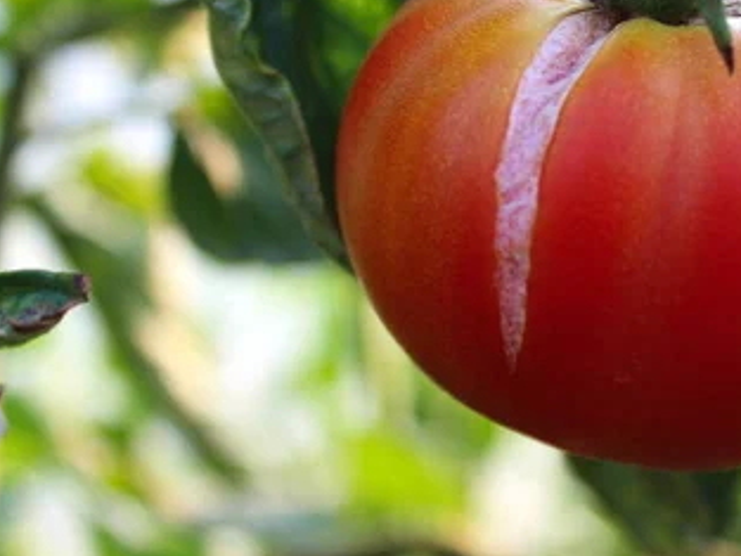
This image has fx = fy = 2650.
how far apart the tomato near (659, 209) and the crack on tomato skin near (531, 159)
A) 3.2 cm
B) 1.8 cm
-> B
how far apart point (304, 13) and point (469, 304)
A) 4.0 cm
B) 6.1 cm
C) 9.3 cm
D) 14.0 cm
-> C
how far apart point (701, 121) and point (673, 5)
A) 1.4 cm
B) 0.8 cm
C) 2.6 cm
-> C
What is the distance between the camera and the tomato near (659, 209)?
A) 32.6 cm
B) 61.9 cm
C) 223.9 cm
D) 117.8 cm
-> A
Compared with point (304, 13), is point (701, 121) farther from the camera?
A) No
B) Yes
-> A
